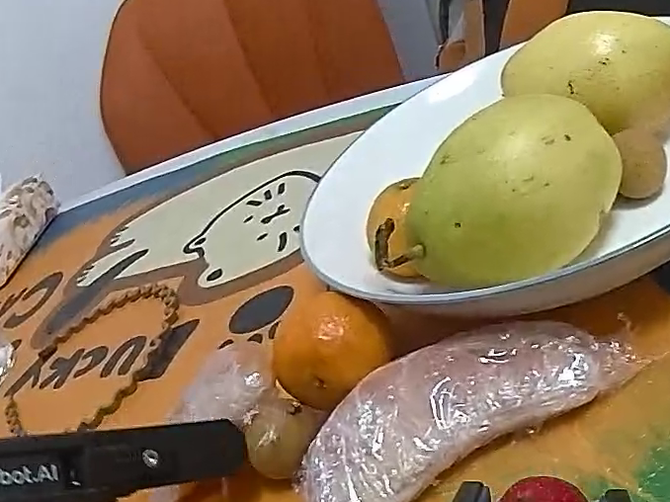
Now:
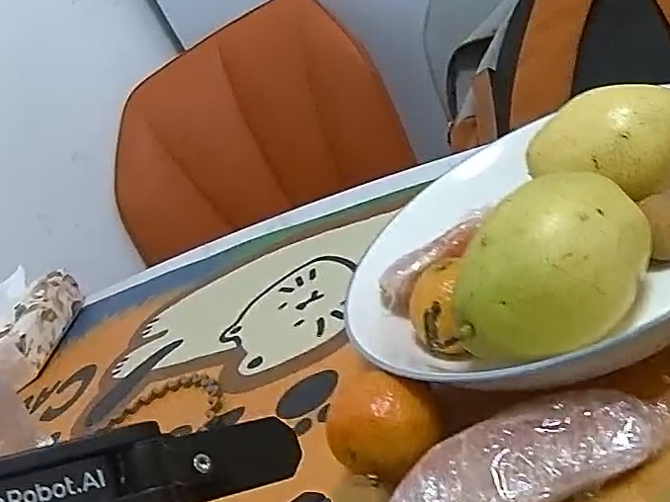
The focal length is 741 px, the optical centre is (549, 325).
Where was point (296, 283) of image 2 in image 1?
[265, 197]
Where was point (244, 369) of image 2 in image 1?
[203, 281]
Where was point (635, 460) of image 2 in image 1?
[581, 399]
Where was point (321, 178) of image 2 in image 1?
[307, 93]
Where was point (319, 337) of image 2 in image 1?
[280, 252]
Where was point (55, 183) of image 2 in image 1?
[40, 89]
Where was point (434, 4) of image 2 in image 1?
out of view
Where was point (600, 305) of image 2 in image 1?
[558, 234]
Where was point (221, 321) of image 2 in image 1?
[187, 232]
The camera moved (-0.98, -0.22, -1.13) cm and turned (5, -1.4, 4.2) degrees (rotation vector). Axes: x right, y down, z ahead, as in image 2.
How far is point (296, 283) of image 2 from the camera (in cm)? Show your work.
In image 1: (265, 197)
Lens distortion: too large to triangulate
Depth ≈ 45.6 cm
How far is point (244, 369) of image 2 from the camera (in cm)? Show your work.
In image 1: (203, 281)
Lens distortion: too large to triangulate
Depth ≈ 39.7 cm
